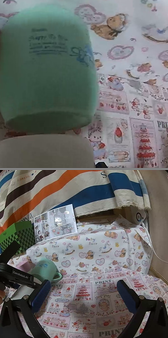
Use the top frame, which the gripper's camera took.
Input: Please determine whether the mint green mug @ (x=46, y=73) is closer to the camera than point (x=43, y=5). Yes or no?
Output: yes
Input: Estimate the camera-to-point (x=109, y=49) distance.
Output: 185mm
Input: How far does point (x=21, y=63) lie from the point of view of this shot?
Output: 98mm
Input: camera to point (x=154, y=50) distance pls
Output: 191mm
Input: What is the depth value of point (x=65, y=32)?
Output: 113mm
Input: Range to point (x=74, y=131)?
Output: 170mm
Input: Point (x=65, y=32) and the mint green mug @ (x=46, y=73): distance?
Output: 38mm
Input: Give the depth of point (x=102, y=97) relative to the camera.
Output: 213mm
